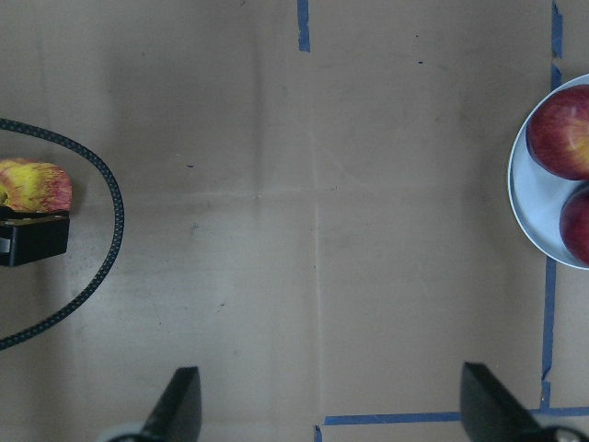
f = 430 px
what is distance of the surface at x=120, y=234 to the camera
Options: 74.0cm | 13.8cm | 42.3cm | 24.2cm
42.3cm
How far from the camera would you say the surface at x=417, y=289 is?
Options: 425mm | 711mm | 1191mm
425mm
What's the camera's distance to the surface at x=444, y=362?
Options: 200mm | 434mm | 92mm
434mm
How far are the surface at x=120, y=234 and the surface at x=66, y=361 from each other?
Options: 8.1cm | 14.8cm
14.8cm
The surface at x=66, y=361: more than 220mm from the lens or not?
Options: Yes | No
Yes
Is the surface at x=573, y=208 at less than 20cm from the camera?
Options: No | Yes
No
